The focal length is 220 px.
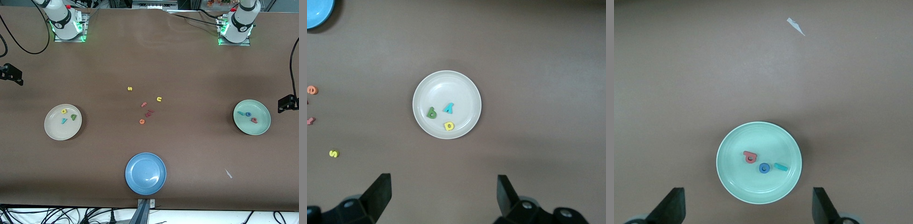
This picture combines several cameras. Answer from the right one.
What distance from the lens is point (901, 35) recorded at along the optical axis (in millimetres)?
484

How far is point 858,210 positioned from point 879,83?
0.313 meters

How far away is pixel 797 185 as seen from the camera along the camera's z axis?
1.734 ft

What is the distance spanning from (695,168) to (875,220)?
463 millimetres

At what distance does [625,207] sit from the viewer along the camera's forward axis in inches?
21.54

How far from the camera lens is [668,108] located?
0.517 metres

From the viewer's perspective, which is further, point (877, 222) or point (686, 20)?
point (877, 222)

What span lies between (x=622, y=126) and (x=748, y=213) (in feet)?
1.237

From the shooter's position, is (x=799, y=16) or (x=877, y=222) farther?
(x=877, y=222)

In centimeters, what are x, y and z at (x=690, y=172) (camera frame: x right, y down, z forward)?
(-18.0, 14.9, 53.2)

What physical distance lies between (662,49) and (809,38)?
343 mm

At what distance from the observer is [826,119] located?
51.0 centimetres

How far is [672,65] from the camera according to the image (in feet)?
1.659

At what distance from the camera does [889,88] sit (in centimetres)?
49.8

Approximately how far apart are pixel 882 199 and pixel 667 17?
2.207ft

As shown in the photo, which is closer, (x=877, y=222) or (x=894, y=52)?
(x=894, y=52)

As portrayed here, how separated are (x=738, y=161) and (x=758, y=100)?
0.154 m

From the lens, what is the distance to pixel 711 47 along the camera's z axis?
0.499 metres

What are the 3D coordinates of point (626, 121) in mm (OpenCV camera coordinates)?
(-335, 24, 524)

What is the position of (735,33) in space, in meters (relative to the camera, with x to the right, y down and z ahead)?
(-0.065, -0.181, 0.494)

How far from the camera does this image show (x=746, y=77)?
504mm
